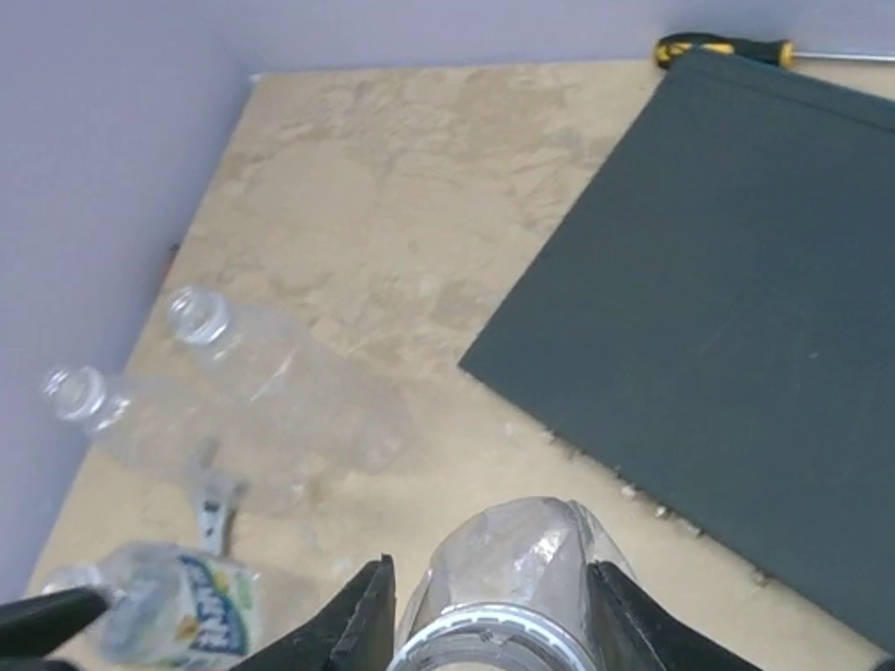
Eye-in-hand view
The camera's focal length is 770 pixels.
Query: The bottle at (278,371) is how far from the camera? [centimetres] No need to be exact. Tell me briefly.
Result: Close to 46cm.
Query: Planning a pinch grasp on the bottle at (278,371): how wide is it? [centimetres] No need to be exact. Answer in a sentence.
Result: That'd be about 6cm.
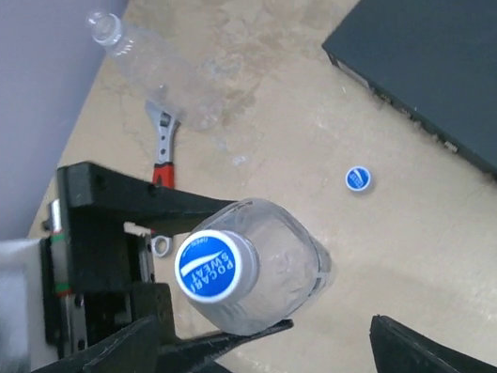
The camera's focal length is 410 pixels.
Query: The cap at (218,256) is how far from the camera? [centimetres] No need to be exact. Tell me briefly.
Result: Close to 16cm.
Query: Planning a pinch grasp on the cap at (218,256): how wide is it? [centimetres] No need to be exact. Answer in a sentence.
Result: That'd be about 3cm.
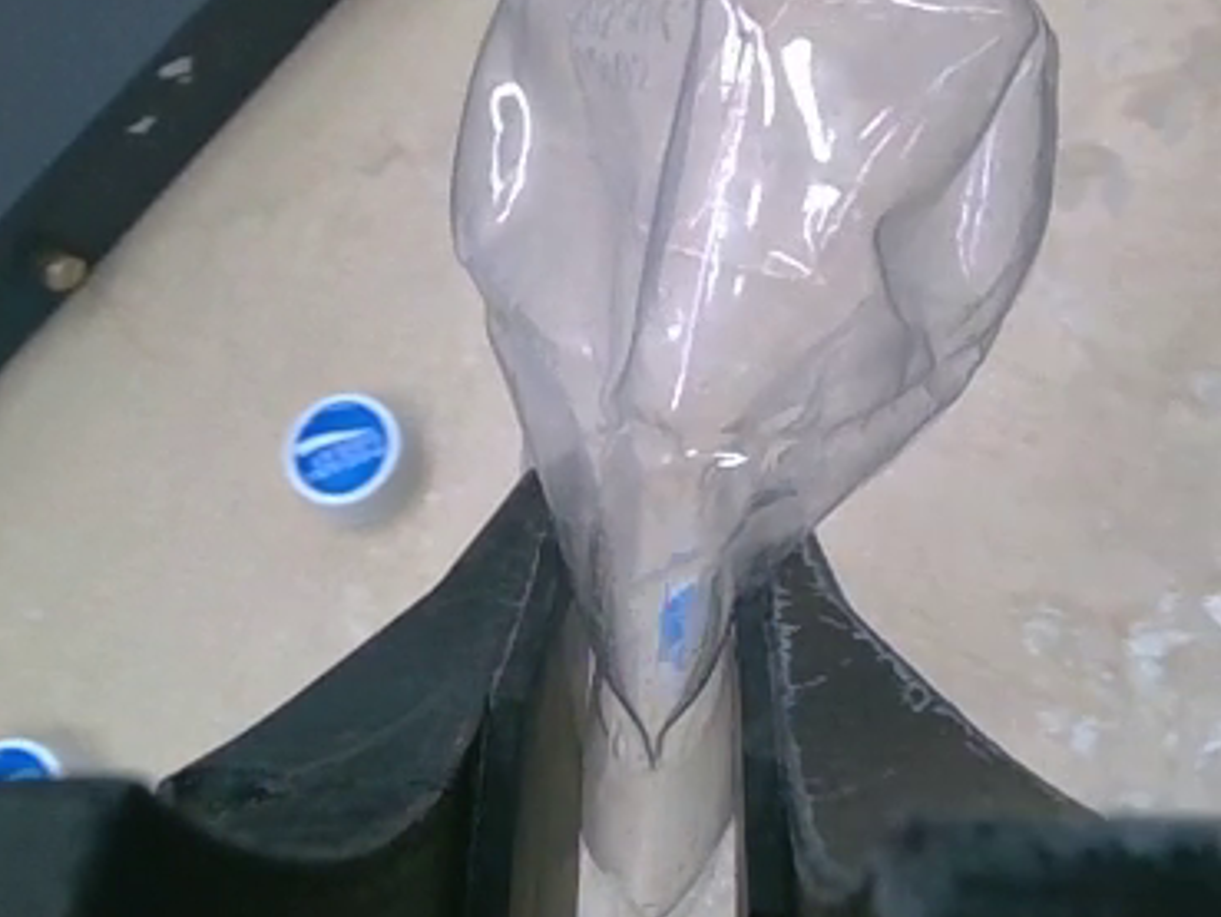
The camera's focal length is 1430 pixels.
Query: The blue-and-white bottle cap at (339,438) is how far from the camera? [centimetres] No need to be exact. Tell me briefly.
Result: Close to 36cm.
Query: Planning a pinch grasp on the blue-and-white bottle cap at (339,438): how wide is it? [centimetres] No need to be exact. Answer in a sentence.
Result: That'd be about 3cm.
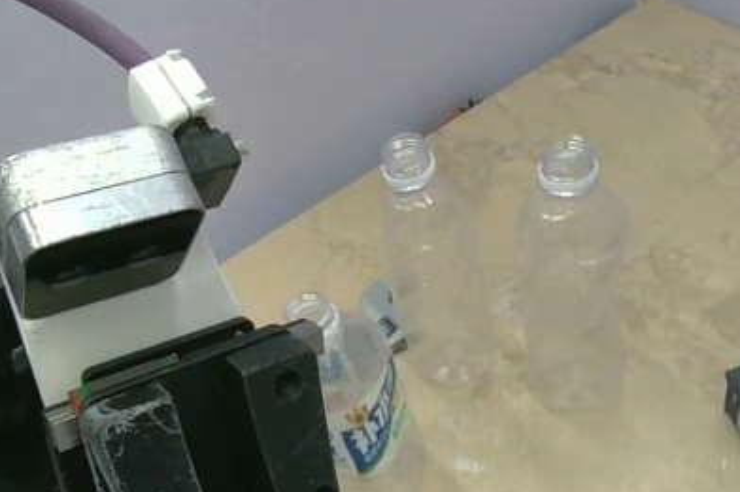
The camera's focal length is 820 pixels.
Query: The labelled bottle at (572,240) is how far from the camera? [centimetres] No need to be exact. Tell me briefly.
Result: Close to 46cm.
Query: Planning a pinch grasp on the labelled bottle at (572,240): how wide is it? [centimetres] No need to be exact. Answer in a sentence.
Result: That'd be about 6cm.
